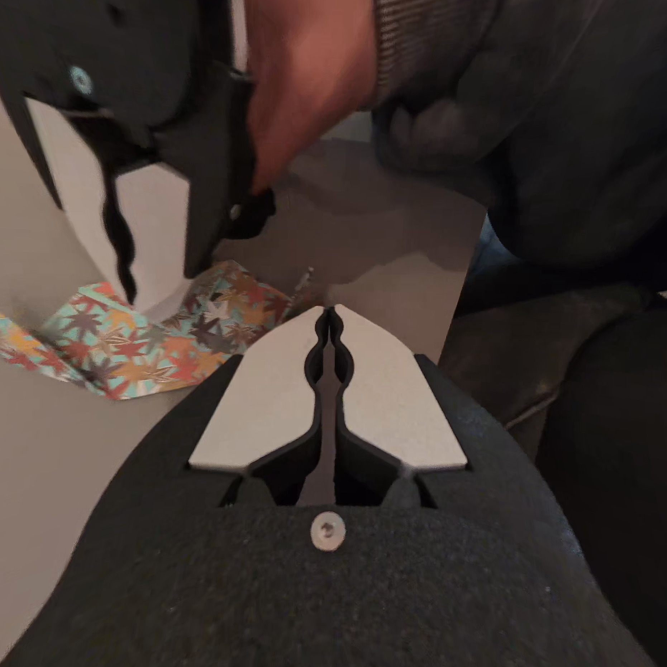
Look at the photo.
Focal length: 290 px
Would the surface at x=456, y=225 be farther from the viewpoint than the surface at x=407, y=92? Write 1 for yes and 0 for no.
1
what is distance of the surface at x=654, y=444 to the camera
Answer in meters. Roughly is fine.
0.14m
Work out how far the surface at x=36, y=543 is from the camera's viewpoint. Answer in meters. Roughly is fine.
0.13m
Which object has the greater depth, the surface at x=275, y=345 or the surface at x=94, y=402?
The surface at x=94, y=402
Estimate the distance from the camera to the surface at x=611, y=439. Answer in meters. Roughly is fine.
0.15m
